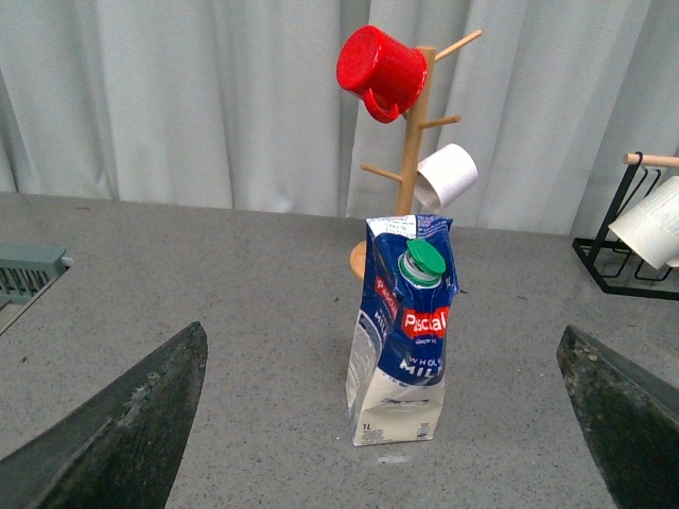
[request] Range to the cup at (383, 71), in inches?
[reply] 16.3
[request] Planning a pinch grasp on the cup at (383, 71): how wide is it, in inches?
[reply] 3.7
